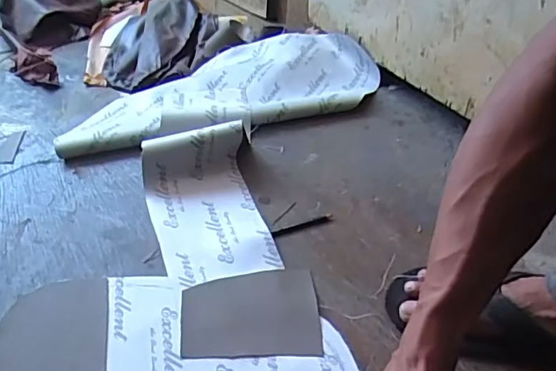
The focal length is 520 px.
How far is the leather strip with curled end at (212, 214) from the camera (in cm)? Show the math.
Edges: (185, 132), (226, 277)
Actual span: about 20.3 cm
Apparent span = sqrt((226 - 185)^2 + (277 - 132)^2) = 151 px
Depth = focal length * actual span / apparent span = 520 * 20.3 / 151 = 69.9 cm
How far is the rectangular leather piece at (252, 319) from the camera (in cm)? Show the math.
Edges: (180, 315), (320, 313)
Actual span: about 16.2 cm
Apparent span = sqrt((320 - 180)^2 + (315 - 313)^2) = 140 px
Depth = focal length * actual span / apparent span = 520 * 16.2 / 140 = 60.2 cm
